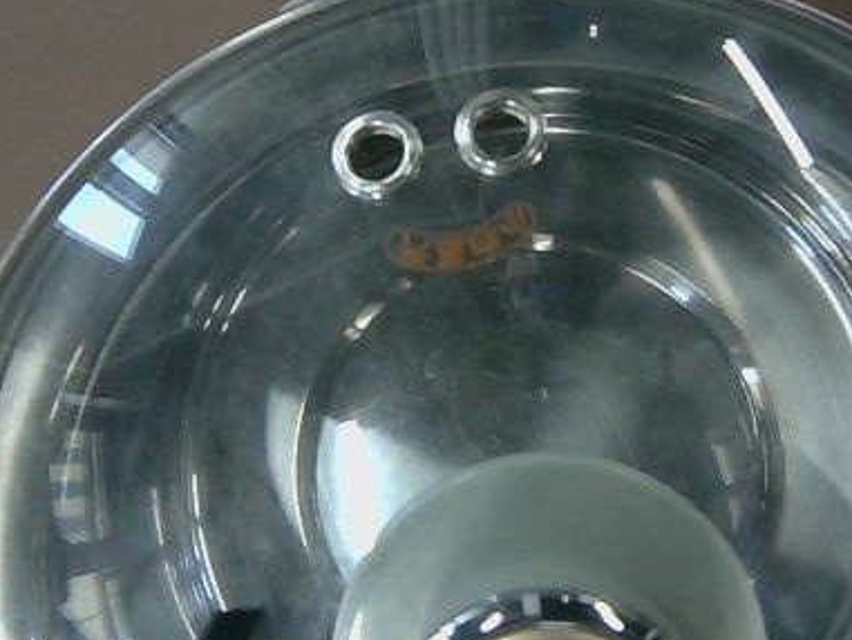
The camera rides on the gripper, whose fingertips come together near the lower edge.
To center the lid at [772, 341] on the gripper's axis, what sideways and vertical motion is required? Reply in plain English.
It's 5.7 centimeters to the right and 2.4 centimeters up.
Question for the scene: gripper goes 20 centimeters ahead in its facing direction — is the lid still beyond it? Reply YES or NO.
NO
